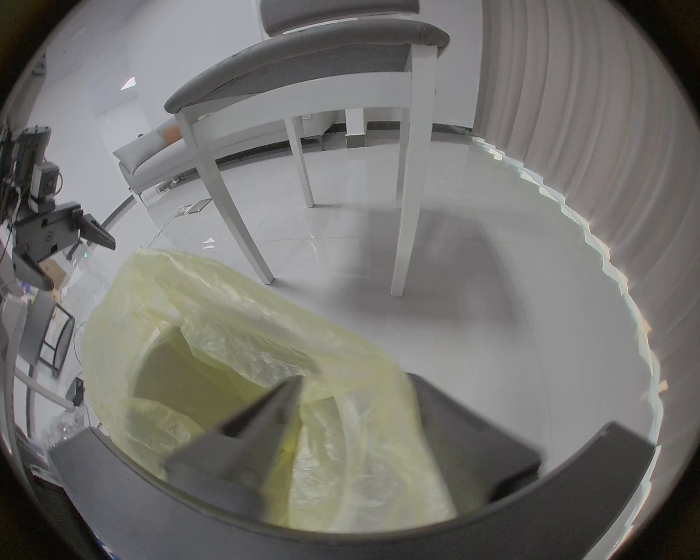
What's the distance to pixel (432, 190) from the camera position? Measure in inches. about 27.8 inches
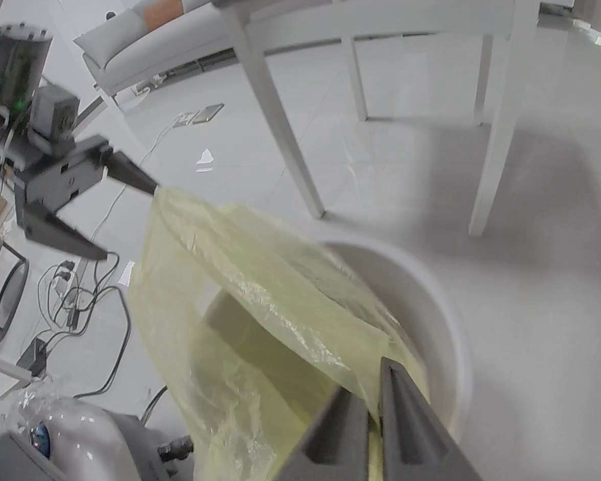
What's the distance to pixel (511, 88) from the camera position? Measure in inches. about 7.7 inches
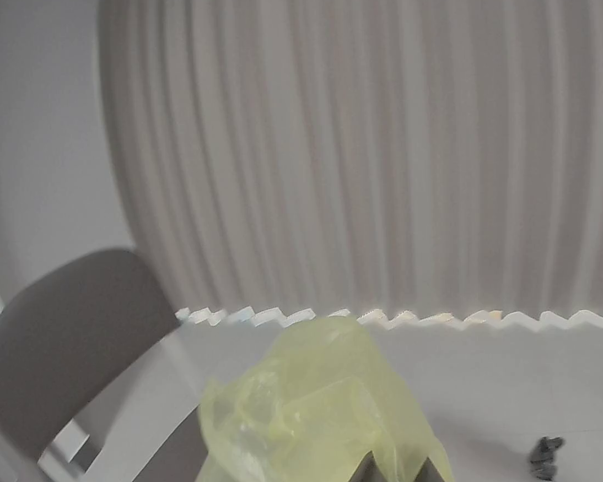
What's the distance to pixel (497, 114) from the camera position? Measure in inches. about 37.3 inches
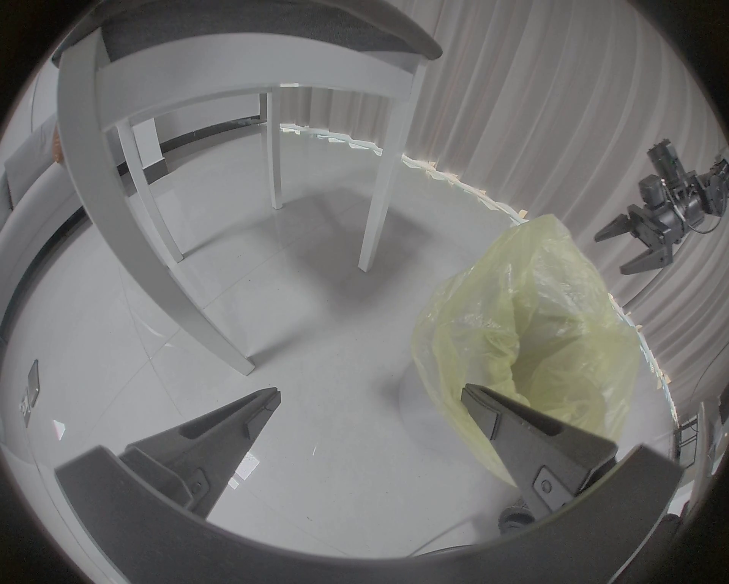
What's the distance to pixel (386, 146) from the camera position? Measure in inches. about 10.3 inches
